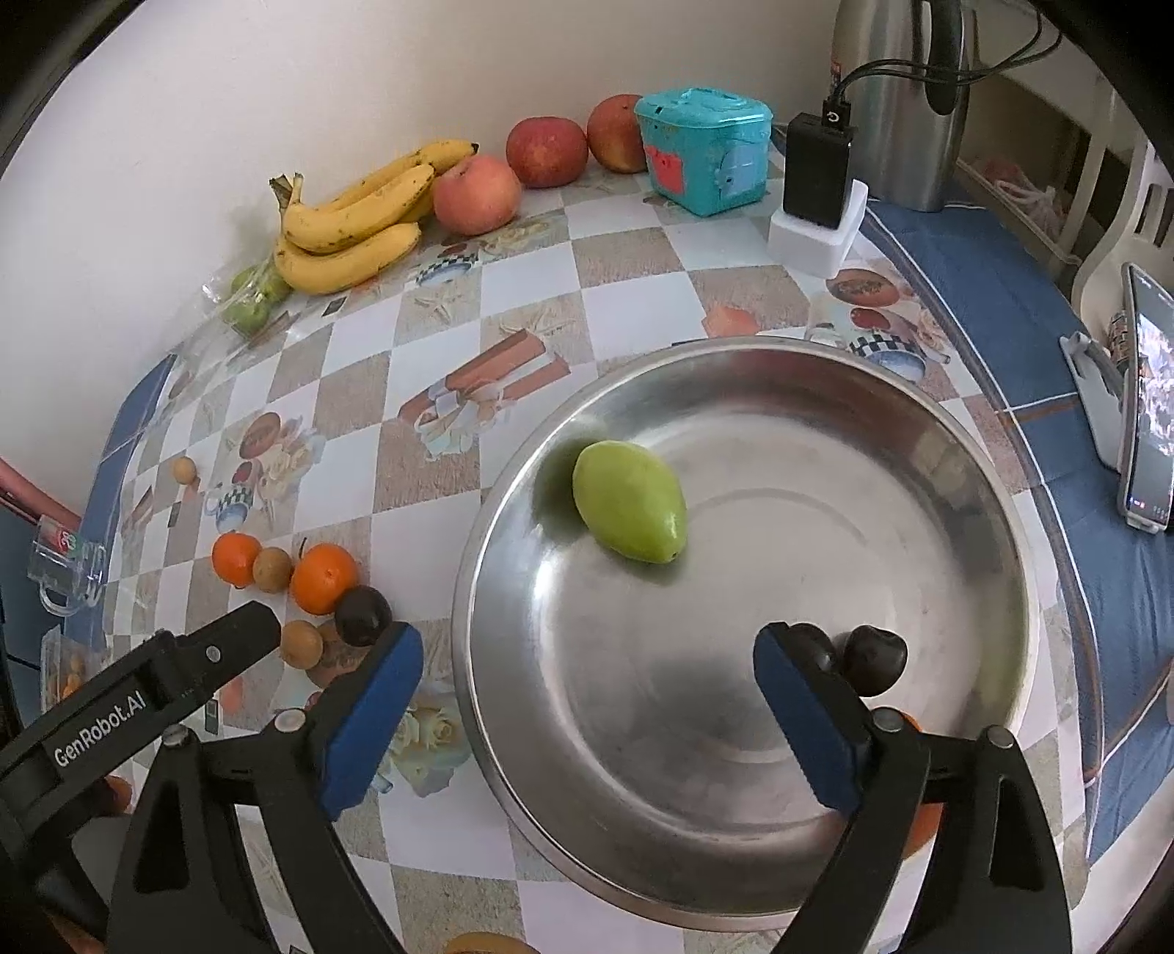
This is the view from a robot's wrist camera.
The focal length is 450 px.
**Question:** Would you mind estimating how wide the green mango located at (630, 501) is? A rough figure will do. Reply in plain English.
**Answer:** The green mango located at (630, 501) has a width of 4 centimetres.

